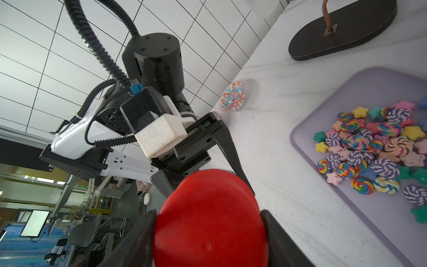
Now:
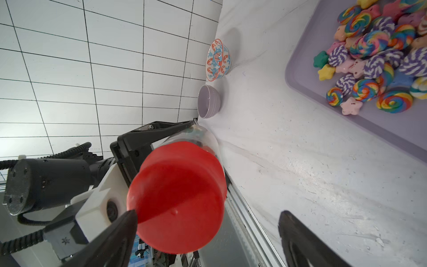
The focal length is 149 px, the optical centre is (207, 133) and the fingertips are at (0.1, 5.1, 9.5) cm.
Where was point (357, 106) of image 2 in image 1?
[338, 179]
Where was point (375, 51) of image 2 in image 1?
[358, 148]
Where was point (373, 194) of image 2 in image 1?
[335, 249]
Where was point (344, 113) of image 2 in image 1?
[328, 181]
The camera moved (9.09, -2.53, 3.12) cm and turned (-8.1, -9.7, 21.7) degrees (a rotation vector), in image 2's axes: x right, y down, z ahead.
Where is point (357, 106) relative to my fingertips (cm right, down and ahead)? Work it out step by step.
Same point in image 1: (338, 179)
Lens distortion: small
Without the rotation = (338, 179) rotated by (8.1, 9.7, -21.7) degrees = (395, 98)
Parallax in x = 395 - 357 = 38 px
Pixels from centre = 395 - 207 = 188 px
Depth = (focal length * move right - pixels from centre * move ahead) / parallax = (149 * 9.09 - 188 * 3.12) / 38 = (1354.41 - 586.56) / 38 = 767.85 / 38 = 20.2 cm
Right of the camera ~ 20.4 cm
Down from the camera ~ -3.4 cm
Offset = (right, down, depth) - fingertips = (20.4, -3.4, 20.2) - (0.1, 5.1, 9.5) = (20.3, -8.5, 10.7) cm
If I closed now, would that point be between the fingertips? no
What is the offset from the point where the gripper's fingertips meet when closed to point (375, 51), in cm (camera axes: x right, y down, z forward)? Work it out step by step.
Same point in image 1: (358, 148)
Lens distortion: small
Without the rotation = (358, 148) rotated by (8.1, 9.7, -21.7) degrees = (414, 51)
Parallax in x = 414 - 375 = 39 px
Pixels from centre = 414 - 207 = 207 px
Depth = (focal length * move right - pixels from centre * move ahead) / parallax = (149 * 9.09 - 207 * 3.12) / 39 = (1354.41 - 645.84) / 39 = 708.57 / 39 = 18.2 cm
Right of the camera ~ 20.6 cm
Down from the camera ~ -9.4 cm
Offset = (right, down, depth) - fingertips = (20.6, -9.4, 18.2) - (0.1, 5.1, 9.5) = (20.5, -14.5, 8.7) cm
If I closed now, would that point be between the fingertips? no
